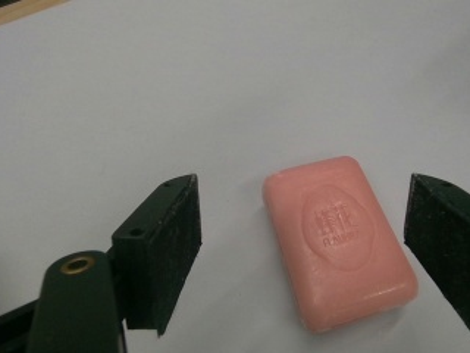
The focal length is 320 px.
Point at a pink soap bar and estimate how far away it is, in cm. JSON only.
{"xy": [353, 281], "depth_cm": 13.1}
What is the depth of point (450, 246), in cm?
8.1
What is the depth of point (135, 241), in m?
0.067
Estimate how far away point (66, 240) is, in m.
0.170
